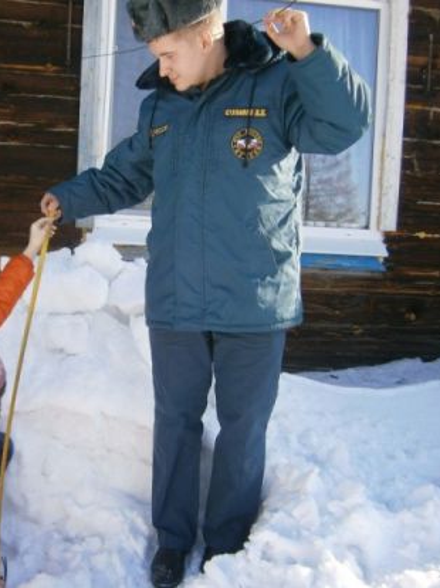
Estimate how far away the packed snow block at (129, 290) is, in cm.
328.0
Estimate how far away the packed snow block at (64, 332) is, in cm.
320.3
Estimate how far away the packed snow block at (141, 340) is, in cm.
318.0
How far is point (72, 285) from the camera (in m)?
3.240
